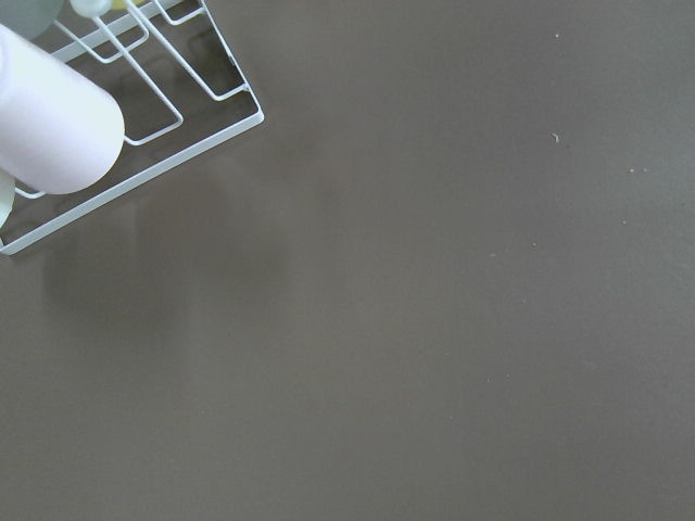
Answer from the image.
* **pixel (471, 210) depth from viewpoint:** 0.378 meters
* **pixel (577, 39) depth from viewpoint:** 0.398 meters
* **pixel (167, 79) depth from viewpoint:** 0.404 meters
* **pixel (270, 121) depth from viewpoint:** 0.397 meters
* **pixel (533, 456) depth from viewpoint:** 0.348 meters
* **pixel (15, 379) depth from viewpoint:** 0.371 meters
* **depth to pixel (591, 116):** 0.387 meters
